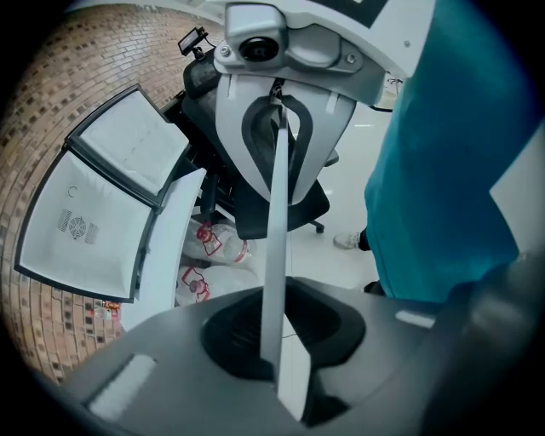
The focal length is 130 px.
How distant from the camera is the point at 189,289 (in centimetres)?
53.2

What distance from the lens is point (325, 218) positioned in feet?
3.243

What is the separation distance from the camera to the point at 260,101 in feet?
0.225

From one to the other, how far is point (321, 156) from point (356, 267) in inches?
38.80

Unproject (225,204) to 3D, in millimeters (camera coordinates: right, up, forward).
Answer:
(-304, 66, 769)

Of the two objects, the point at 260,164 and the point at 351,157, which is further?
the point at 351,157

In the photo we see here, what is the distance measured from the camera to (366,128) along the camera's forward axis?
1185mm

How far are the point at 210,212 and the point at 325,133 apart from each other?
564 millimetres

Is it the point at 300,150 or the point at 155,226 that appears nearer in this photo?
the point at 300,150

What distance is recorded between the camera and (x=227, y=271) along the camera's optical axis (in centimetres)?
71.4

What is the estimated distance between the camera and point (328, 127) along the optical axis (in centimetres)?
6.7

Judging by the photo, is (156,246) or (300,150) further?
(156,246)

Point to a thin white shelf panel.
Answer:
[277,213]

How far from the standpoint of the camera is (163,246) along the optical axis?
34.6cm

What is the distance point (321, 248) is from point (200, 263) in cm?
92.3

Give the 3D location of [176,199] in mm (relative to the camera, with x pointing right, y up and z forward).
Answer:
(-391, 63, 442)

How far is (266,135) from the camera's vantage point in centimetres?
10.3
